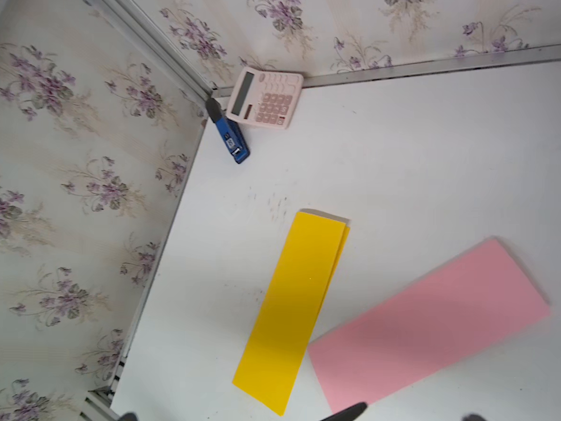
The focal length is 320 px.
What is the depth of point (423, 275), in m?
0.450
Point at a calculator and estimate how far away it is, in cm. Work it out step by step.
Location: (264, 95)
Endpoints: (257, 126), (271, 71)
Size in the image = sqrt((271 - 257)^2 + (126 - 71)^2) = 57 px
True size ≈ 11.6 cm
Depth = focal length * true size / size in the image = 320 * 11.6 / 57 = 65.1 cm
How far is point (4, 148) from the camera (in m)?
0.547
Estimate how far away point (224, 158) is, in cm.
71.1
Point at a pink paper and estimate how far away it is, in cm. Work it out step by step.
Location: (473, 301)
Endpoints: (321, 387), (524, 273)
Size in the image = sqrt((524 - 321)^2 + (387 - 273)^2) = 233 px
True size ≈ 30.2 cm
Depth = focal length * true size / size in the image = 320 * 30.2 / 233 = 41.5 cm
